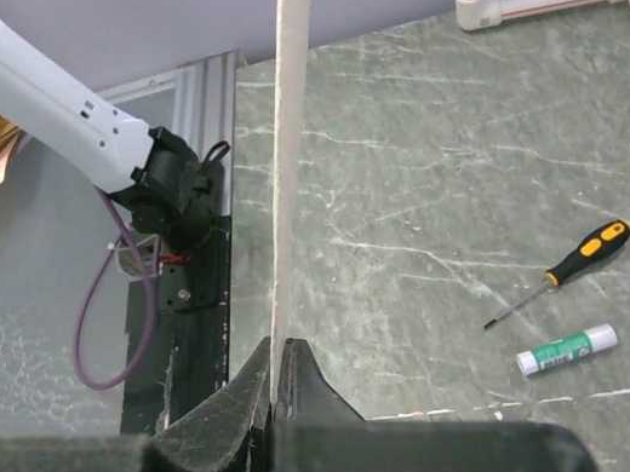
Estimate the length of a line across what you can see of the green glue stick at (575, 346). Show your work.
Physical size ≈ 8.4 cm
Edge pixels: (519, 365), (615, 333)
Size in pixels = √((615 − 519)² + (365 − 333)²) = 101 px
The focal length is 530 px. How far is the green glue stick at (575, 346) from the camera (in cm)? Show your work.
Distance = focal length × physical size ÷ size in pixels = 530 × 8.4 ÷ 101 = 44.1 cm
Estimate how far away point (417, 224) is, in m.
0.56
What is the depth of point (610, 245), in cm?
47.1
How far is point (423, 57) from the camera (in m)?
0.65
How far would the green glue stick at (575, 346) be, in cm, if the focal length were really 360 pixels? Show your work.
Distance = focal length × physical size ÷ size in pixels = 360 × 8.4 ÷ 101 = 29.9 cm
